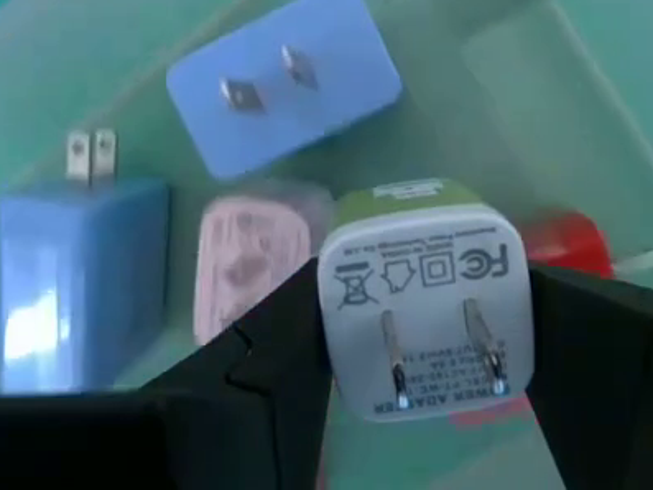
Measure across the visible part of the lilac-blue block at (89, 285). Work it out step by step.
True span ≈ 4.7 cm
Opposite edges: (1, 287), (164, 285)
Apparent span = √((164 - 1)² + (287 - 285)²) = 163 px
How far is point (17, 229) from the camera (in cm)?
13.4
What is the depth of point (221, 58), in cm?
11.2
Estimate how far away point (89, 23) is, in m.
0.171
